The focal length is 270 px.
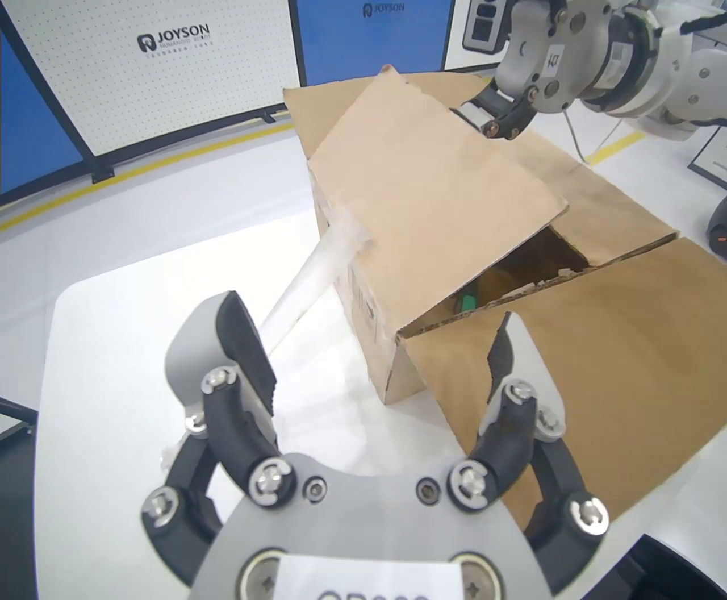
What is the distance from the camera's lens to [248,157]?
1800 mm

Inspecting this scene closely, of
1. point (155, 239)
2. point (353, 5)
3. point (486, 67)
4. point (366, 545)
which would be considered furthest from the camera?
point (486, 67)

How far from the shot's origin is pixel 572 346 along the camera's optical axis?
0.545 feet

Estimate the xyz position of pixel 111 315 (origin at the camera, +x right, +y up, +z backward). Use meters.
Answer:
(-0.361, -0.020, -0.360)

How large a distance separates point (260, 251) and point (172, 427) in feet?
0.873

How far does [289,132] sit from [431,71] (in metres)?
1.581

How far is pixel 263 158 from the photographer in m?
1.795

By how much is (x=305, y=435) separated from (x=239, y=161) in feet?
6.569

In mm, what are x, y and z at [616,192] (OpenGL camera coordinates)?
(262, 116, -273)

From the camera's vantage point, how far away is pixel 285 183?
162.1 cm

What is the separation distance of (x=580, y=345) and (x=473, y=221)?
10.4cm

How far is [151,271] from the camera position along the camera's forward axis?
40.4 centimetres

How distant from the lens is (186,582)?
5.3 cm

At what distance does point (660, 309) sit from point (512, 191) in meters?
0.146

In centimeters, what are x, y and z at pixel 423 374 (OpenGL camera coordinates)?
(3.1, -4.2, -15.5)

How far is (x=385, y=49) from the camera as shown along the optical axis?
213.7 centimetres

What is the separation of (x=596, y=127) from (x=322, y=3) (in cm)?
241.0

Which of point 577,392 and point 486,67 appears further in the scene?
point 486,67

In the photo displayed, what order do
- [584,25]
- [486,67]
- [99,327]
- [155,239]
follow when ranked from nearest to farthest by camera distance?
1. [584,25]
2. [99,327]
3. [155,239]
4. [486,67]

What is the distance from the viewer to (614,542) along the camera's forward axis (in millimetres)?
223

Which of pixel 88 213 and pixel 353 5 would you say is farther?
pixel 353 5

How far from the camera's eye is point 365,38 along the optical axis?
6.559ft

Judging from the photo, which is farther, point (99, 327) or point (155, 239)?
point (155, 239)
